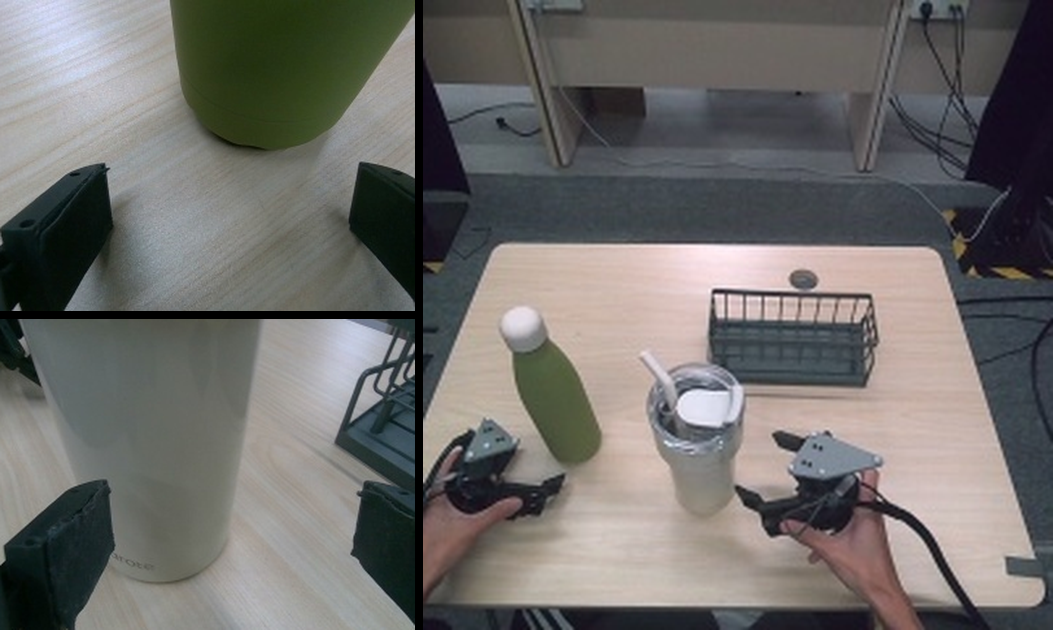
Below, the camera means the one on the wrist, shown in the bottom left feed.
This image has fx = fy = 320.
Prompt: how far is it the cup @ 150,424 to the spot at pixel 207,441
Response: 23 mm.

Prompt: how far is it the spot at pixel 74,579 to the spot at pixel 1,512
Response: 158 mm.

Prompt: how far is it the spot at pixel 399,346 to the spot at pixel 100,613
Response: 492 mm.

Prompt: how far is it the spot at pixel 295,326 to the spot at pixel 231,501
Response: 400 mm.

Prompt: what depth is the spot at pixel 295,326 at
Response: 465 mm.

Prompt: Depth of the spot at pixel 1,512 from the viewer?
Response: 196 mm.

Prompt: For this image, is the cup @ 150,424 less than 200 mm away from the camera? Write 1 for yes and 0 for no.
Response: 1

